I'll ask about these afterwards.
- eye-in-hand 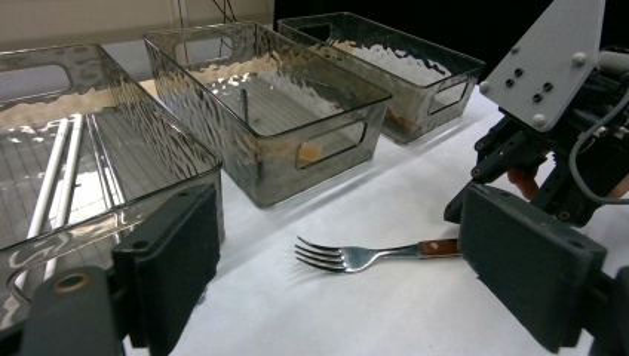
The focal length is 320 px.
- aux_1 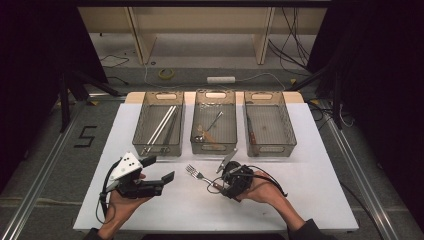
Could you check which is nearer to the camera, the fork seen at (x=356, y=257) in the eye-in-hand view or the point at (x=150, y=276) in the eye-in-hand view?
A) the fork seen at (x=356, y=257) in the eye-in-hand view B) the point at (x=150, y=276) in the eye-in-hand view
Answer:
B) the point at (x=150, y=276) in the eye-in-hand view
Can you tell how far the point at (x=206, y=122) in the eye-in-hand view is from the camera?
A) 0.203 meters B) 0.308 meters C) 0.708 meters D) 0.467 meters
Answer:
B) 0.308 meters
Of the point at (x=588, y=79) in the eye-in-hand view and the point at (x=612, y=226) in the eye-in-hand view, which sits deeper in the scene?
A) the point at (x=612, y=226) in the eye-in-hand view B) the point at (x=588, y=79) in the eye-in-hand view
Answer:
A) the point at (x=612, y=226) in the eye-in-hand view
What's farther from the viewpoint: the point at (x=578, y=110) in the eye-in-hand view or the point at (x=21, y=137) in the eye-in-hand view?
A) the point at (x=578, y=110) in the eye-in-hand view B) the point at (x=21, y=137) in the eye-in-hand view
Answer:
B) the point at (x=21, y=137) in the eye-in-hand view
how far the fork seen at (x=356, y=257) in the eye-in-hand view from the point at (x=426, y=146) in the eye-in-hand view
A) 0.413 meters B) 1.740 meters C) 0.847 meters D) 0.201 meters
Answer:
D) 0.201 meters
